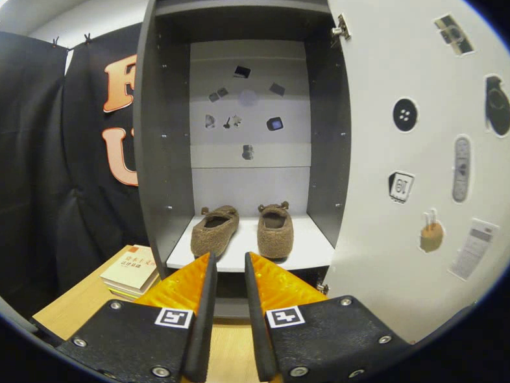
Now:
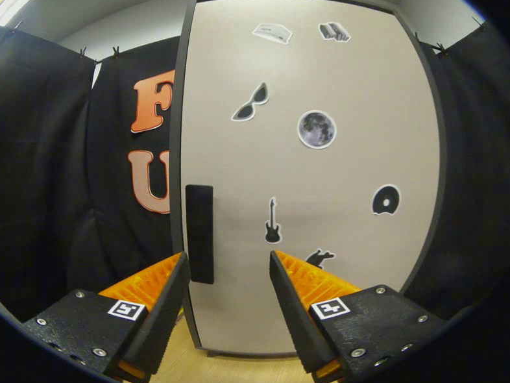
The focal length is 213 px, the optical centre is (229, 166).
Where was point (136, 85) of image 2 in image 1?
[107, 68]
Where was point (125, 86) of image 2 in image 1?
[96, 69]
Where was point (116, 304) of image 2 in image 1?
on the gripper
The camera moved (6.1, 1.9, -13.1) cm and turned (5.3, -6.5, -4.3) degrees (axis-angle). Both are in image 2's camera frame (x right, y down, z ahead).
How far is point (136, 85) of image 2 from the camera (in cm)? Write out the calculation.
In image 1: (107, 68)
Lens distortion: too large to triangulate
Estimated depth ≈ 76.1 cm
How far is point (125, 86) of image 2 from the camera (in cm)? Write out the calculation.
In image 1: (96, 69)
Lens distortion: too large to triangulate
Estimated depth ≈ 78.0 cm
